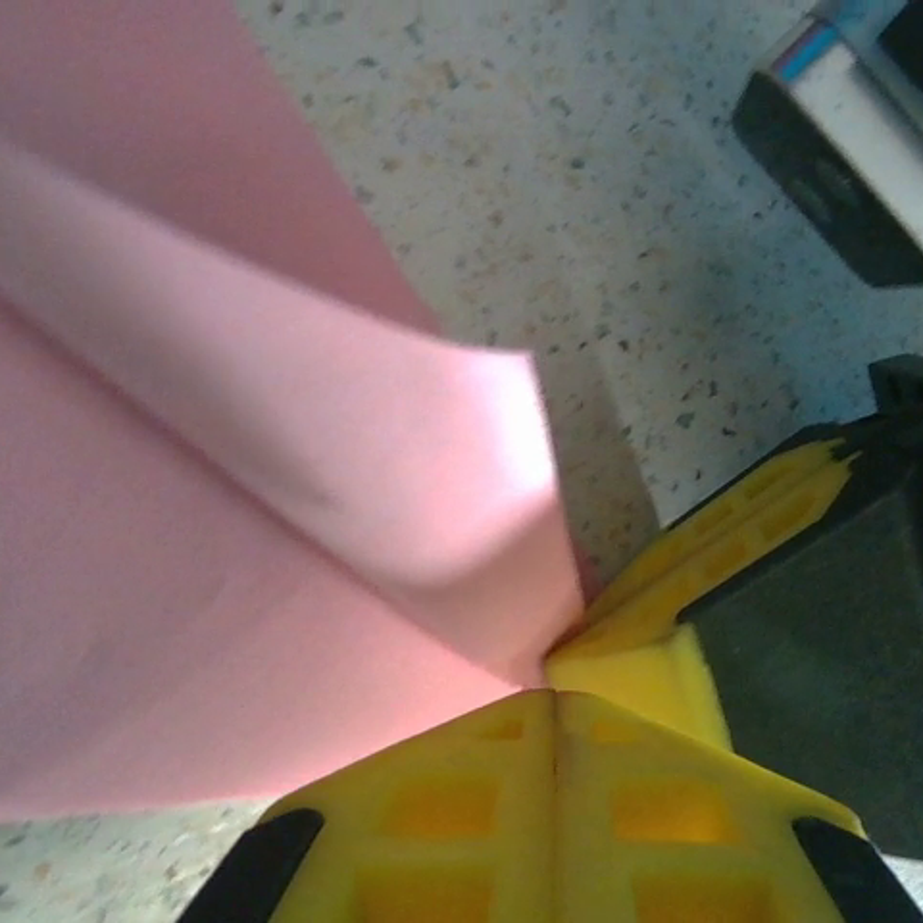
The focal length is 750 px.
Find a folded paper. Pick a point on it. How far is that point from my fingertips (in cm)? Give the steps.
Where the fingertips would meet: at (554, 735), depth ~ 9.3 cm
Folded paper: at (218, 577), depth ~ 11.2 cm
Forward = object depth - fingertip depth = 11.2 - 9.3 = 1.9 cm
Right of the fingertips ~ -5.0 cm
Down from the fingertips ~ -1.7 cm
Total distance = sqrt(forward**2 + right**2 + down**2) = sqrt(1.9**2 + (-5.0)**2 + (-1.7)**2) = 5.6 cm
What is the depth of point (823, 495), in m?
0.111
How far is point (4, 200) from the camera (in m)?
0.097
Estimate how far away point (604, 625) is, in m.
0.128
